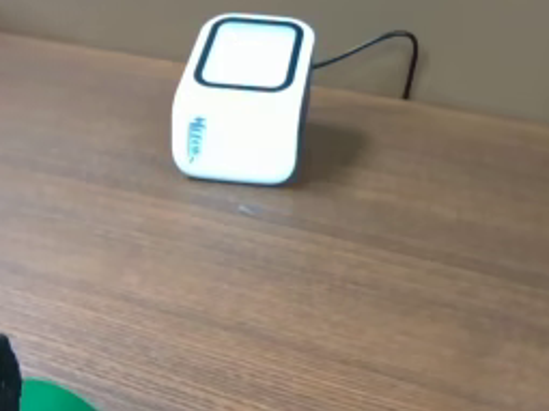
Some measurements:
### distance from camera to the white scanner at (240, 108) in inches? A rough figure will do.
~19 inches

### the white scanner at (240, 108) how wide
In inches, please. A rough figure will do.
~4 inches

